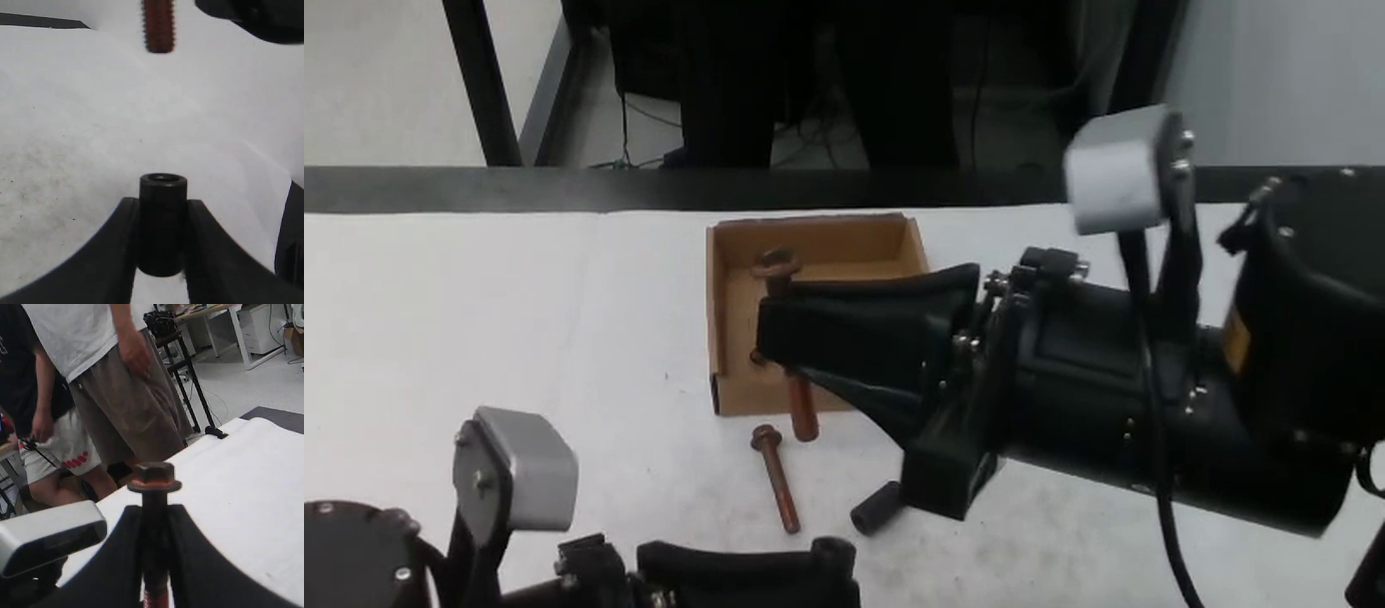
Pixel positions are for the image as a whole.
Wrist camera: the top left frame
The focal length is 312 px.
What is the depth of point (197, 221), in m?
0.096
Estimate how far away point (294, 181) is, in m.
0.697
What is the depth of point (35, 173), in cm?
33.2
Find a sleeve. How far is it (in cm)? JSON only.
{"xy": [163, 230], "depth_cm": 10.7}
